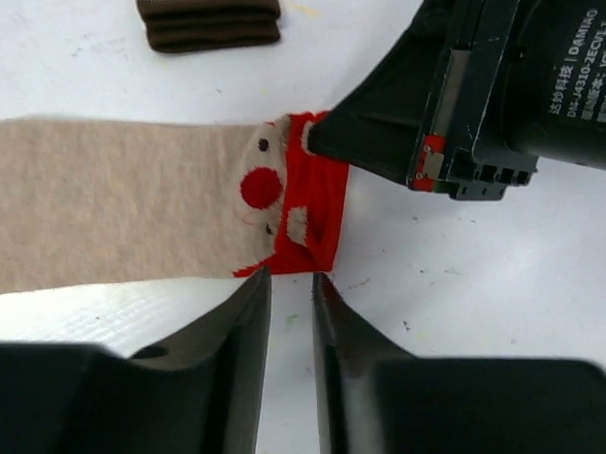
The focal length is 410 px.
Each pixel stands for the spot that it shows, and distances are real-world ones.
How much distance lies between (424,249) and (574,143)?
12.1 centimetres

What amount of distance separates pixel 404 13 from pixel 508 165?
140 millimetres

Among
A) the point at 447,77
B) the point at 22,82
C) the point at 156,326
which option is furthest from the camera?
the point at 22,82

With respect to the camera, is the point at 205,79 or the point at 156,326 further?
the point at 205,79

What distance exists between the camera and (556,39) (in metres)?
0.120

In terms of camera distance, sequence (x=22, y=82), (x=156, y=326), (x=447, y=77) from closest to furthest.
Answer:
(x=156, y=326) → (x=447, y=77) → (x=22, y=82)

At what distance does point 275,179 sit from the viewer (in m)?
0.219

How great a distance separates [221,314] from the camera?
0.344 ft

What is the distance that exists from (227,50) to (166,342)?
186 millimetres

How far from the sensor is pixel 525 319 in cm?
25.3

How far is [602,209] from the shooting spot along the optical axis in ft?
0.886

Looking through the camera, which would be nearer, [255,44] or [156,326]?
[156,326]

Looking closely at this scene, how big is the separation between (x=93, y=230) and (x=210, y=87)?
9.7cm

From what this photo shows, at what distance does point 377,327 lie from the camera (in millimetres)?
97

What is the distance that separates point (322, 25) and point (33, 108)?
16.1cm

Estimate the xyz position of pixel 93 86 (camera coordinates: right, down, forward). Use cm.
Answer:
(-10.8, -7.2, 20.7)

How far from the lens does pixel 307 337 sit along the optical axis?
8.77 inches

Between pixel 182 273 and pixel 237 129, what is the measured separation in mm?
83

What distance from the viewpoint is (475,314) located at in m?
0.245

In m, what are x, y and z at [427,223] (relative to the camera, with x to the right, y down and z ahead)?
(0.075, -0.002, 0.242)

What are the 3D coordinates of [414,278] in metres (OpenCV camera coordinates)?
(0.066, 0.030, 0.238)

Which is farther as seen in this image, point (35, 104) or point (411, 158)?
point (35, 104)

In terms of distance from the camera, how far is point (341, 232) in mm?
231
